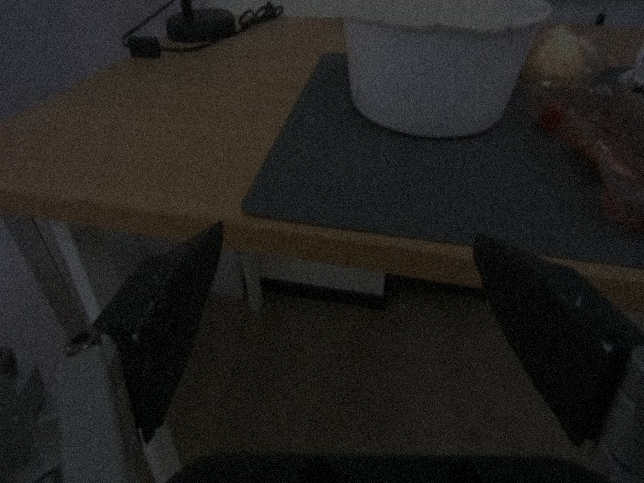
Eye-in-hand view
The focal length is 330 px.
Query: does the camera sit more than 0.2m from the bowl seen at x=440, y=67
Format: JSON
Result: {"value": true}
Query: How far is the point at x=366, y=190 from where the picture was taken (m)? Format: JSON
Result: {"value_m": 0.298}
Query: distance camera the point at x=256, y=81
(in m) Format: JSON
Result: {"value_m": 0.492}
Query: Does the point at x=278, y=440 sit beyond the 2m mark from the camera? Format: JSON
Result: {"value": false}
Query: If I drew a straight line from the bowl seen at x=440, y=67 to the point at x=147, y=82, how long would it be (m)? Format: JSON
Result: {"value_m": 0.431}
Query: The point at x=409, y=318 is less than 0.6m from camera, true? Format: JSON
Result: {"value": false}
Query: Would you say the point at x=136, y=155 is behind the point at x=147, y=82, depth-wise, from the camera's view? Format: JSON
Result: {"value": false}
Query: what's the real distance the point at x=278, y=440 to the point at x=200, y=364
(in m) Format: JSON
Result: {"value_m": 0.368}
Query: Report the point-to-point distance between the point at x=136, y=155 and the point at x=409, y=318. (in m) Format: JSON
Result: {"value_m": 1.049}
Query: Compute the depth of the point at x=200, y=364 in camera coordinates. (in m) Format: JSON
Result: {"value_m": 1.129}
